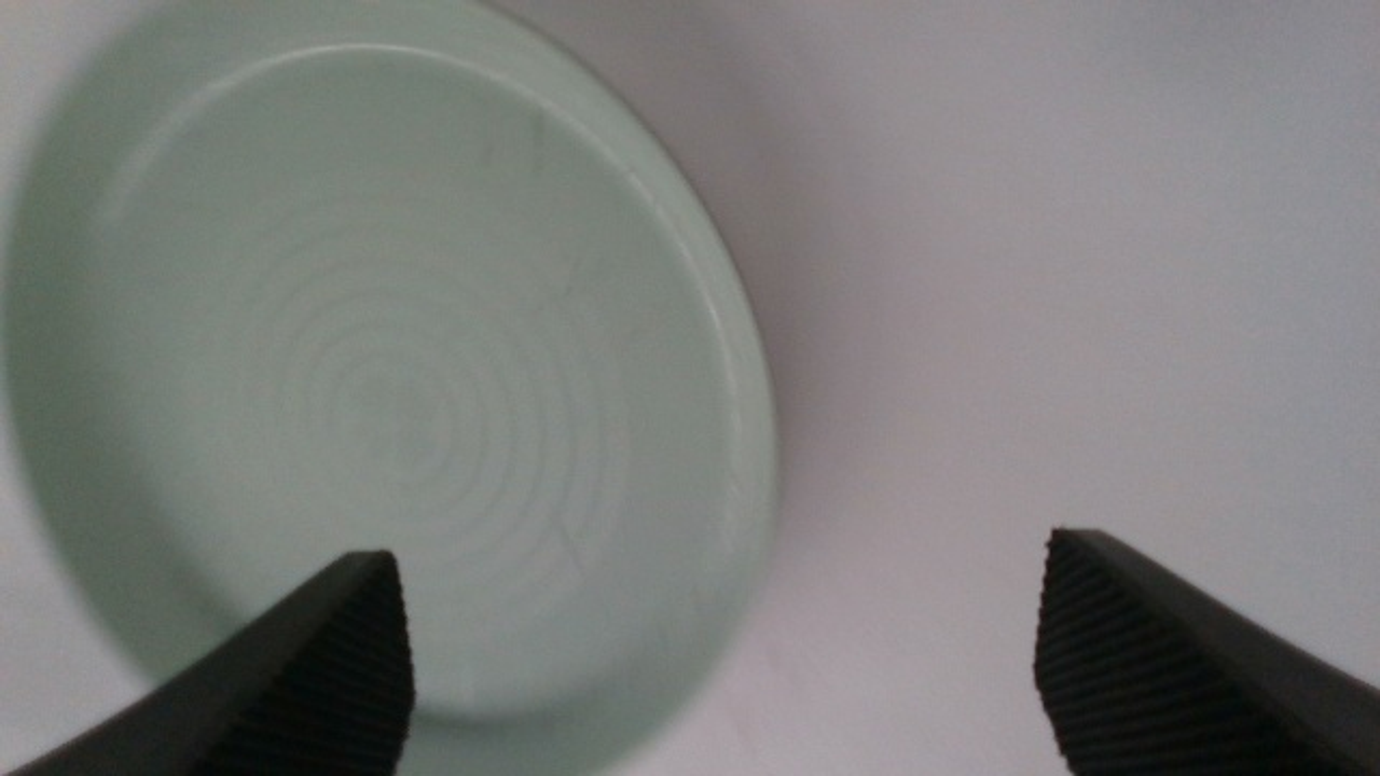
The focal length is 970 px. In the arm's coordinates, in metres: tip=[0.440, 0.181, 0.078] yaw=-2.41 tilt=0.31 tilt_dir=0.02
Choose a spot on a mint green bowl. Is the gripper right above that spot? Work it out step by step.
Mint green bowl: pixel (380, 335)
Going straight down, the gripper lands at: (815, 491)
Offset right in the picture ~ -0.093 m
Offset up in the picture ~ 0.031 m
Picture right, in the arm's axes = (cos(yaw), sin(yaw)) = (cos(-2.41), sin(-2.41)) = (-0.744, -0.668)
Picture up, in the arm's axes = (-sin(yaw), cos(yaw)) = (0.668, -0.744)
Move = offset right * picture right + offset up * picture up = -0.093 * (-0.744, -0.668) + 0.031 * (0.668, -0.744) = (0.090, 0.039) m
Target = tip + move = (0.440, 0.181) + (0.090, 0.039) = (0.530, 0.220) m
Length of the move = sqrt(0.090**2 + 0.039**2) = 0.098 m
Lined up (within 0.02 m)? 0.098 >= 0.02, so no
